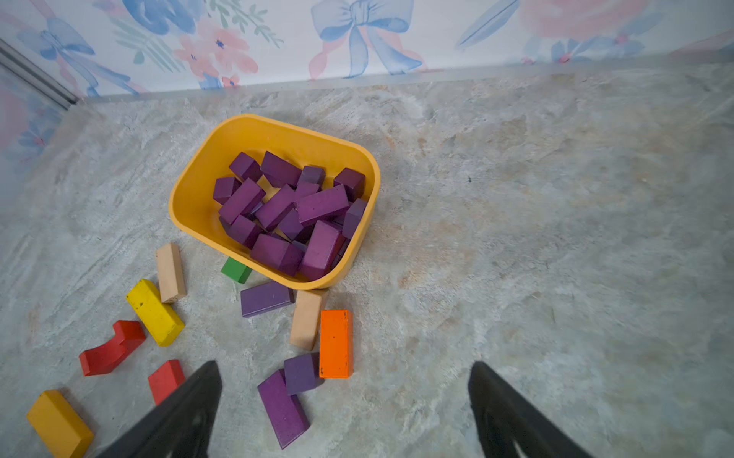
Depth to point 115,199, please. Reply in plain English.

I'd say 43.6 cm.

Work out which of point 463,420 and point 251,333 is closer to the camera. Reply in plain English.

Looks like point 463,420.

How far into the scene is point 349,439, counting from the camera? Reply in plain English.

I'd estimate 25.2 cm.

